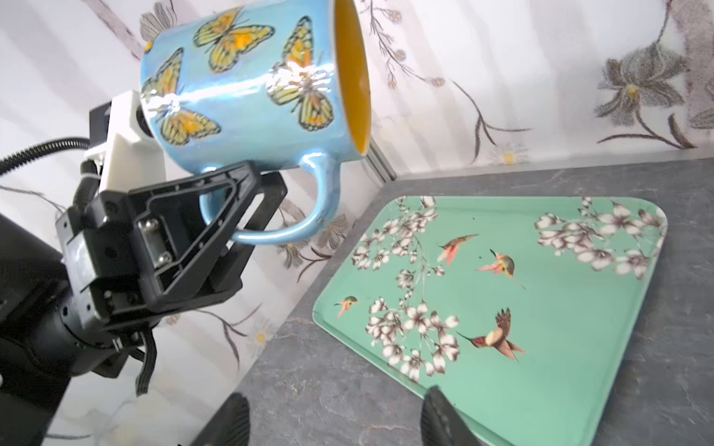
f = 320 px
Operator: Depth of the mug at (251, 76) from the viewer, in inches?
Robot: 5.9 in
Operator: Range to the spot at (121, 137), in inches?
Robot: 7.9 in
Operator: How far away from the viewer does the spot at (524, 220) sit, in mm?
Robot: 488 mm
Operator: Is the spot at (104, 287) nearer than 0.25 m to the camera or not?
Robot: yes
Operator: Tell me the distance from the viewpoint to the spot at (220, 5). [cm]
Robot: 61.2 cm
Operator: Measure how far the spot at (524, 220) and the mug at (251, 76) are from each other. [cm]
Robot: 44.9 cm
